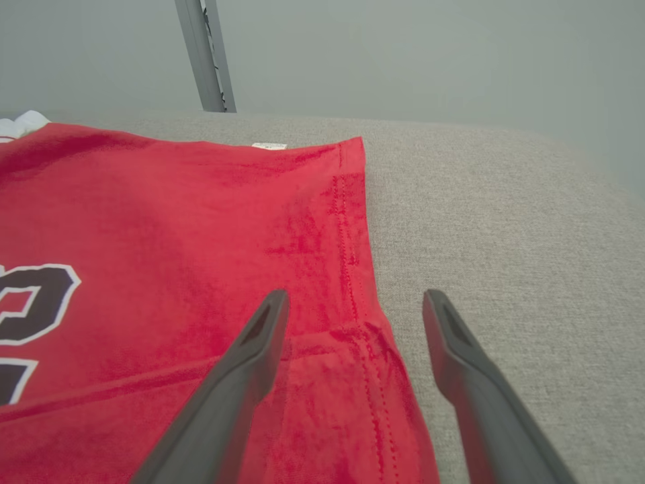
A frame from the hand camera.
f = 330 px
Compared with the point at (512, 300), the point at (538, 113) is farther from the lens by 423 millimetres.
